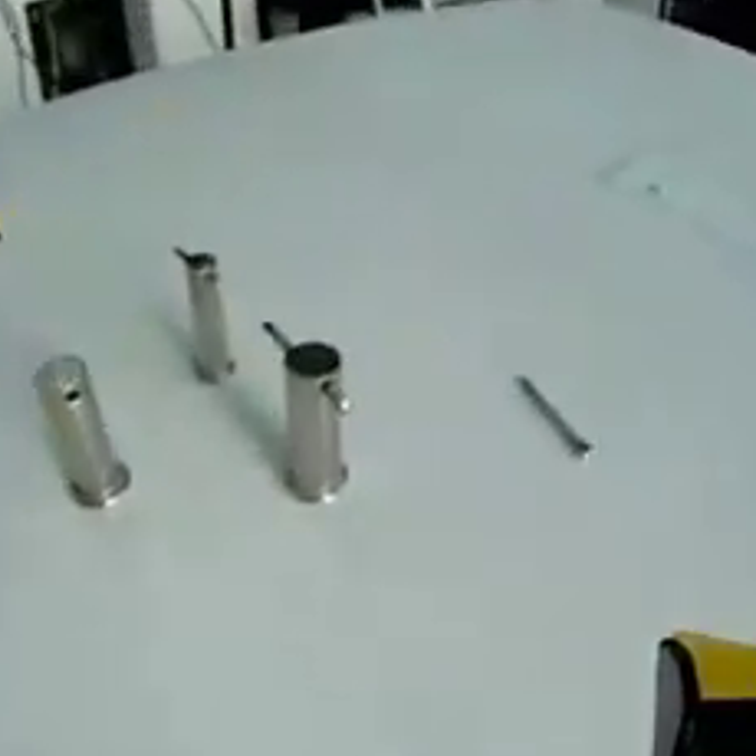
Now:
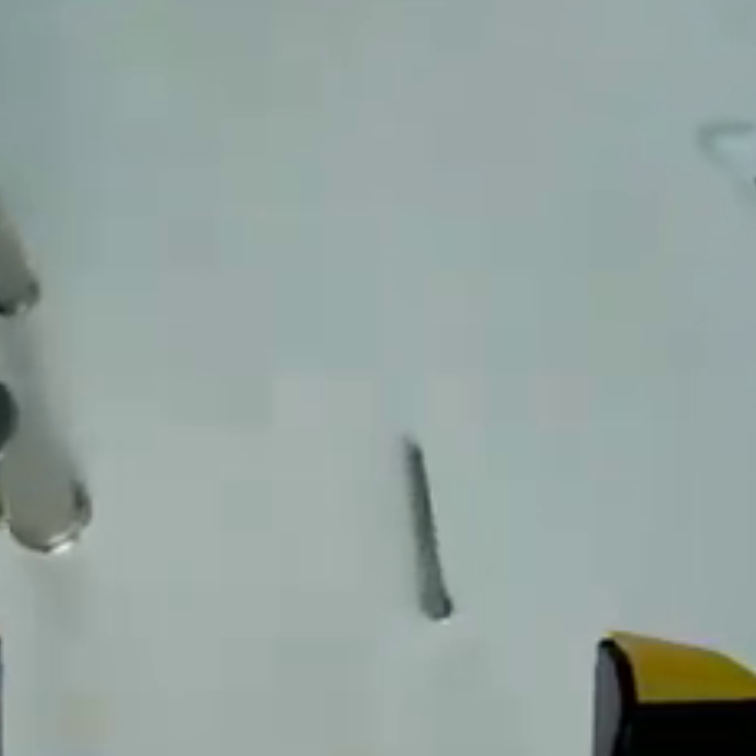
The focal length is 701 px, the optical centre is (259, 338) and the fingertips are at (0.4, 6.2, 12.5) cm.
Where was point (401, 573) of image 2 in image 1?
[552, 440]
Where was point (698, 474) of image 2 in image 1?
[695, 348]
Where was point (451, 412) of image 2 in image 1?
[535, 352]
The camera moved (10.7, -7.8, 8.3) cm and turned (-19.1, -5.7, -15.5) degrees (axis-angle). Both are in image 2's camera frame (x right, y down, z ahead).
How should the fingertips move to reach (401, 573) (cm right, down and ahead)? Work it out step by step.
In image 1: (552, 440)
Lens distortion: significant, but it mostly cancels in the depth
With the camera's turn undone = (552, 440) rotated by (19.1, 5.7, 15.5) degrees = (625, 294)
Disparity in y = 294 - 573 = -279 px
Pixels from centre = 294 - 338 = -44 px
Depth = (focal length * move down - pixels from centre * move ahead) / disparity = (701 * (-7.8) - (-44) * 8.3) / (-279) = (-5467.8 - (-365.2)) / (-279) = -5102.6 / (-279) = 18.3 cm
Right of the camera ~ 3.9 cm
Down from the camera ~ 6.5 cm
Offset = (right, down, depth) - fingertips = (3.9, 6.5, 18.3) - (0.4, 6.2, 12.5) = (3.5, 0.3, 5.8) cm
If I closed now, would that point be between the fingertips? no
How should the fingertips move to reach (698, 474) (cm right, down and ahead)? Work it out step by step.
In image 1: (695, 348)
Lens distortion: significant, but it mostly cancels in the depth
With the camera's turn undone = (695, 348) rotated by (19.1, 5.7, 15.5) degrees = (822, 243)
Disparity in y = 243 - 474 = -231 px
Pixels from centre = 243 - 338 = -95 px
Depth = (focal length * move down - pixels from centre * move ahead) / disparity = (701 * (-7.8) - (-95) * 8.3) / (-231) = (-5467.8 - (-788.5)) / (-231) = -4679.3 / (-231) = 20.3 cm
Right of the camera ~ 15.0 cm
Down from the camera ~ 4.7 cm
Offset = (right, down, depth) - fingertips = (15.0, 4.7, 20.3) - (0.4, 6.2, 12.5) = (14.6, -1.5, 7.8) cm
If I closed now, would that point be between the fingertips? no
